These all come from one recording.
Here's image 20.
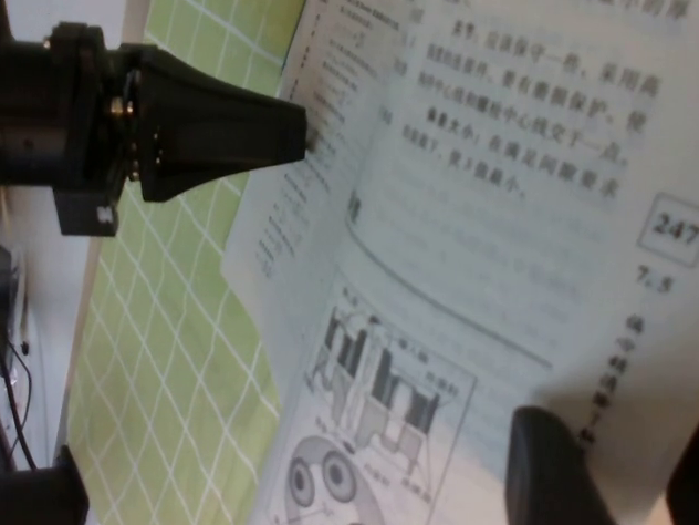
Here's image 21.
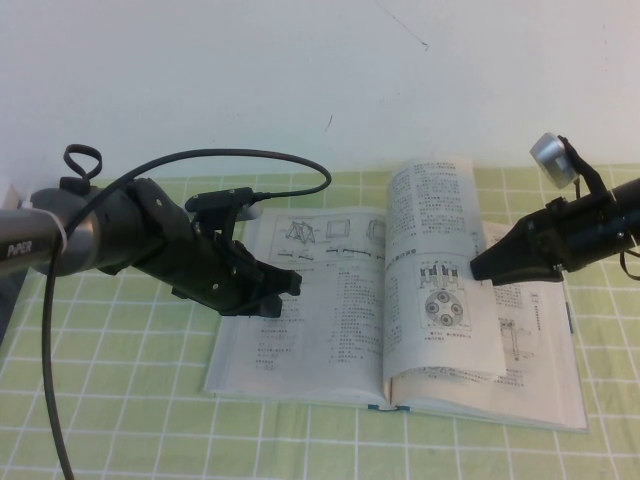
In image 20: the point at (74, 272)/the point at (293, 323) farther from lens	the point at (74, 272)
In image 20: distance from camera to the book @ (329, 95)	29.8 centimetres
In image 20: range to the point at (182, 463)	43.2 centimetres
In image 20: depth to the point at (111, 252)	56.5 centimetres
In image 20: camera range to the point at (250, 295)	35.0 centimetres
